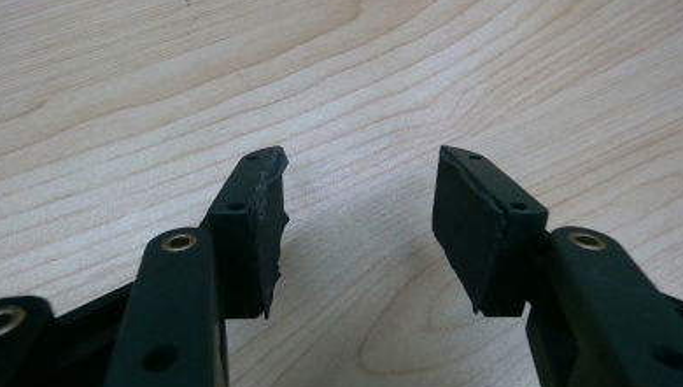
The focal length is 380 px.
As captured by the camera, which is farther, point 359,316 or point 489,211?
point 359,316

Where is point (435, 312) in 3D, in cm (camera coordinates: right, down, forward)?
(2.6, 3.3, 10.7)

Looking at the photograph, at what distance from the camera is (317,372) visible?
0.10 metres

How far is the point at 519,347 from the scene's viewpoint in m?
0.10

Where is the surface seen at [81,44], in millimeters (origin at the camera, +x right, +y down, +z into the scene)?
(-106, -61, 150)

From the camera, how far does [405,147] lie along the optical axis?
133mm

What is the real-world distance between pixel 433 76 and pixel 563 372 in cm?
11.4

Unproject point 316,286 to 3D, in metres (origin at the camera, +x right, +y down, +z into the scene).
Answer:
(-0.007, 0.027, 0.110)

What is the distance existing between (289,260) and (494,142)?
3.24 inches

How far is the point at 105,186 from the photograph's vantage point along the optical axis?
0.12 metres

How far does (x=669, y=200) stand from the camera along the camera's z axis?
0.13 m

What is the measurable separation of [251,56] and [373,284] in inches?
3.98

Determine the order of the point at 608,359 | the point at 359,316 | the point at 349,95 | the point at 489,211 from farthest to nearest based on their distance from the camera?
the point at 349,95, the point at 359,316, the point at 489,211, the point at 608,359

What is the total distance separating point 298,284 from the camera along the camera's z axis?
0.11 metres

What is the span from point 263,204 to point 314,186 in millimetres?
43

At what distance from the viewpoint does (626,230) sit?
0.398ft

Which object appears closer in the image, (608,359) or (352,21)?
(608,359)

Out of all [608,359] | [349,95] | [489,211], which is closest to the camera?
[608,359]

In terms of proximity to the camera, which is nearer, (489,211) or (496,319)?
(489,211)

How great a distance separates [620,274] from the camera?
63 mm

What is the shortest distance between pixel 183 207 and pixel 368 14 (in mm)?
113

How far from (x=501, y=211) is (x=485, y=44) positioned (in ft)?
0.36

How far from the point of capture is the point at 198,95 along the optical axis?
5.53 inches
